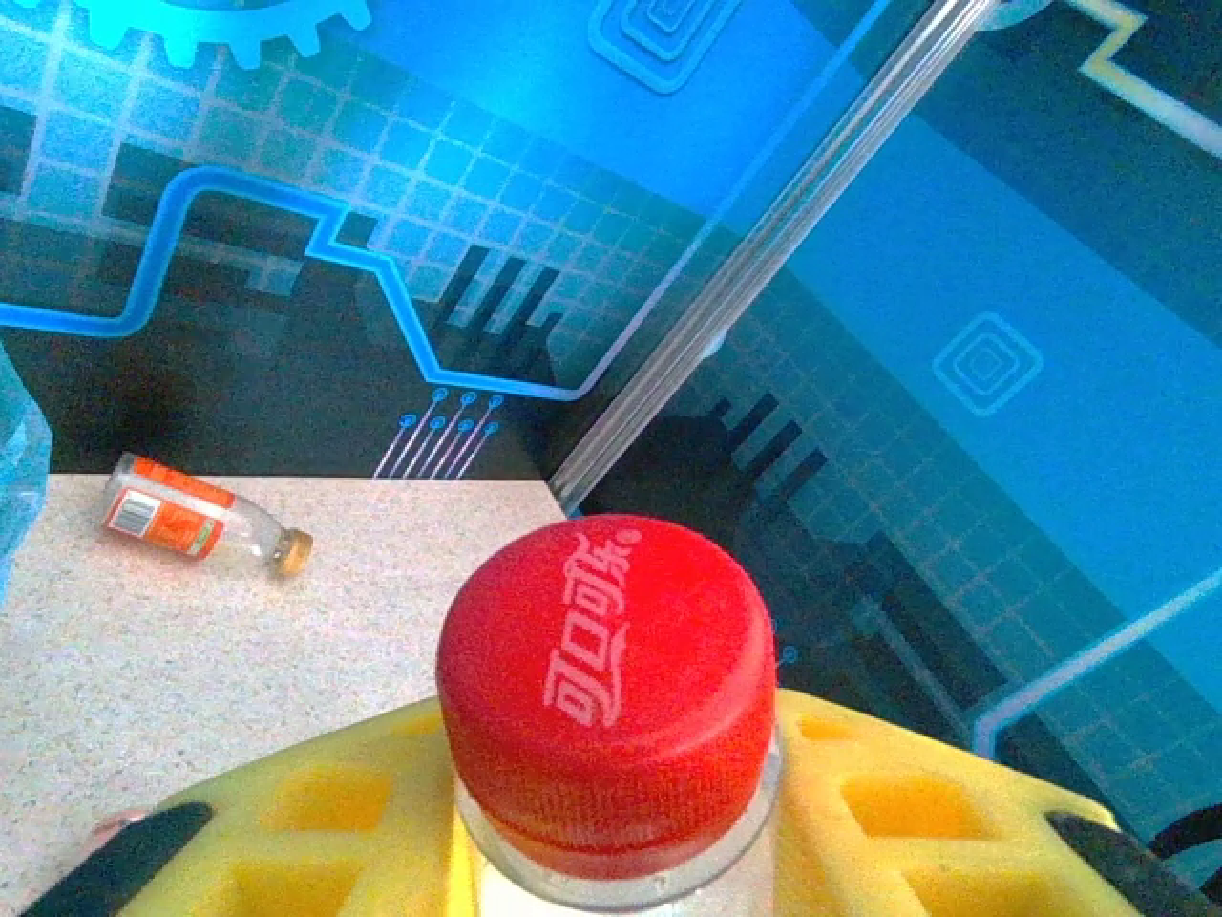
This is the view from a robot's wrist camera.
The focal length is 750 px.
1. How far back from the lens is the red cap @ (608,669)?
6.4 cm
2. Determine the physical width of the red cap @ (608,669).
3.0 cm
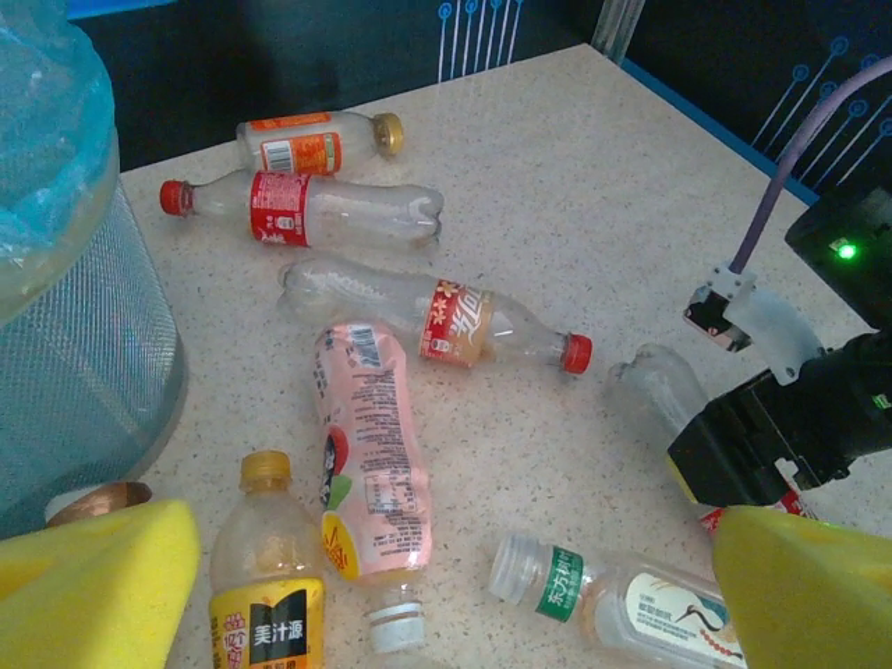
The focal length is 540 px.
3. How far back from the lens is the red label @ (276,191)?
45.3 cm
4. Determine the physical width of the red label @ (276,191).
4.4 cm
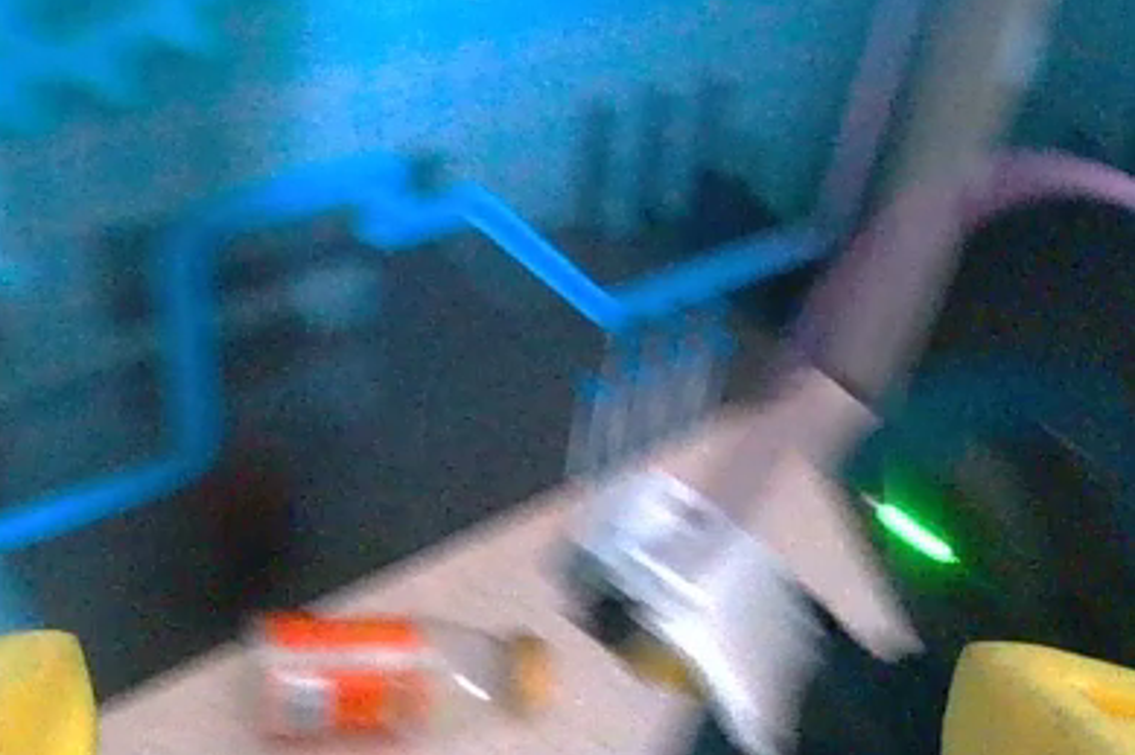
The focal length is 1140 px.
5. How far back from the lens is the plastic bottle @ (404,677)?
58.2 cm
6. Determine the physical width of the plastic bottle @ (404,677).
5.8 cm
